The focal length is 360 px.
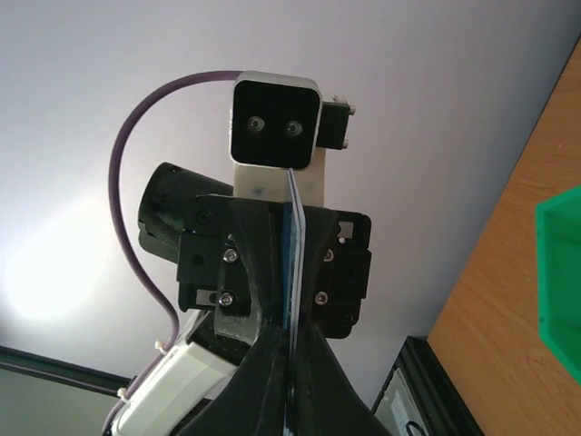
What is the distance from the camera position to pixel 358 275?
0.19 m

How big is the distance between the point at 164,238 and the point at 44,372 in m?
0.70

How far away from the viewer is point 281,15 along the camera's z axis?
0.56 meters

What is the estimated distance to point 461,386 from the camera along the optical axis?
0.51 metres

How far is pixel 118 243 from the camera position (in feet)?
2.20

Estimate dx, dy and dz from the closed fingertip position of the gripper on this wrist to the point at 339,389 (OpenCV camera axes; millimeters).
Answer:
(7, -4, -37)

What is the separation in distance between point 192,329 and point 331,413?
0.895 ft

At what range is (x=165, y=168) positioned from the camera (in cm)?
25.7

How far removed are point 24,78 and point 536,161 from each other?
2.682ft

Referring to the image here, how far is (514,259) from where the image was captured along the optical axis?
0.49 metres

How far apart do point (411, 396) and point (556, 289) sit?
0.40 metres

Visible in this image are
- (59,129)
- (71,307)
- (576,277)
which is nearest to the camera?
(576,277)

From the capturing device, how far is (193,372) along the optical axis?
1.033ft

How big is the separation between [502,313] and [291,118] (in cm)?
45.8

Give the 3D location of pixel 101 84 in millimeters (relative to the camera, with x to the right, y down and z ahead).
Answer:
(-316, -220, 589)

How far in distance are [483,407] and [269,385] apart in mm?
524

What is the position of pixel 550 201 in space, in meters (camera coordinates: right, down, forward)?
(0.266, -0.015, 0.359)

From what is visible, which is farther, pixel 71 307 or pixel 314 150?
pixel 71 307

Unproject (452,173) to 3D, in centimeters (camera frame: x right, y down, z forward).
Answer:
(28.7, -7.6, 62.5)

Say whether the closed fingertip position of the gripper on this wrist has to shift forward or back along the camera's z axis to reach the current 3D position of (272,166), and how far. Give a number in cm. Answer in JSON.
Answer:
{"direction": "forward", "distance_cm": 8.1}

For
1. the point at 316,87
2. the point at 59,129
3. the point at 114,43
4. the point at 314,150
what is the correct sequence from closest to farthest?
1. the point at 316,87
2. the point at 314,150
3. the point at 114,43
4. the point at 59,129

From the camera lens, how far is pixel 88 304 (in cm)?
71.1

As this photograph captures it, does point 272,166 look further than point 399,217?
No

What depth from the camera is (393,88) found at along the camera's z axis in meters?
0.59

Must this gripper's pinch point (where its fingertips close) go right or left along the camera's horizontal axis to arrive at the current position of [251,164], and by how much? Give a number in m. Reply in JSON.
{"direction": "left", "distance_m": 0.021}

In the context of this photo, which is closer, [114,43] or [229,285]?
[229,285]

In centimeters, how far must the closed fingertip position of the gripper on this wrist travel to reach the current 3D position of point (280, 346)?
2.1
